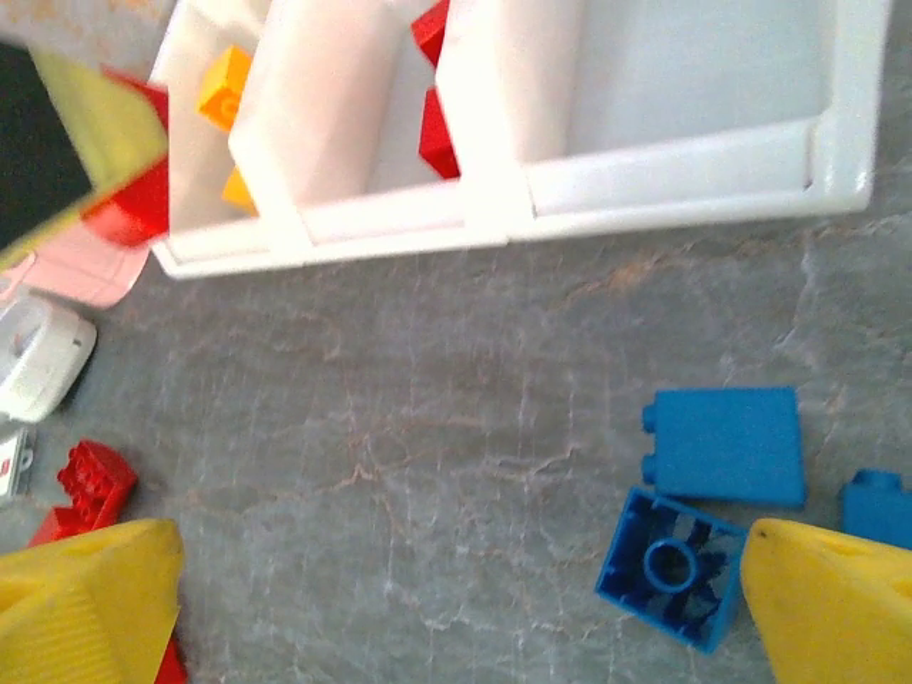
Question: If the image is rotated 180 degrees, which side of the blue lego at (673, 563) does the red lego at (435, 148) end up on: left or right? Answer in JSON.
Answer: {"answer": "right"}

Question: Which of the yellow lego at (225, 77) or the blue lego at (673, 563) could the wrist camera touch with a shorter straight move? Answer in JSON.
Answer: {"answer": "the blue lego"}

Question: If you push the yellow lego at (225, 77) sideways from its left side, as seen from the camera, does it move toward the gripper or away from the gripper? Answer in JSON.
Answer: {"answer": "toward the gripper"}

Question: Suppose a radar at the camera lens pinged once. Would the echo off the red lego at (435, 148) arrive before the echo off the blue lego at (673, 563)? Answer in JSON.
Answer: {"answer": "no"}

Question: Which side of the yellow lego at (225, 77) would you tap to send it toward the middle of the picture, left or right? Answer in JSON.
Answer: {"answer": "left"}

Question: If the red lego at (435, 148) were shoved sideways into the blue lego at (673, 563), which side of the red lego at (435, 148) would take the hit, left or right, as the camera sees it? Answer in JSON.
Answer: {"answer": "right"}

